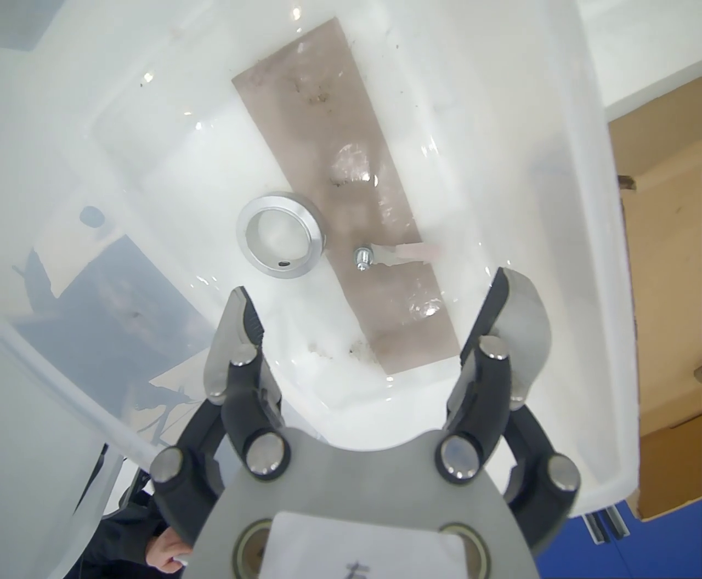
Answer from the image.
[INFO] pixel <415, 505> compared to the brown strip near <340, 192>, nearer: pixel <415, 505>
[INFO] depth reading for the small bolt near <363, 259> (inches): 6.3
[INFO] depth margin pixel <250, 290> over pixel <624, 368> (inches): 4.0
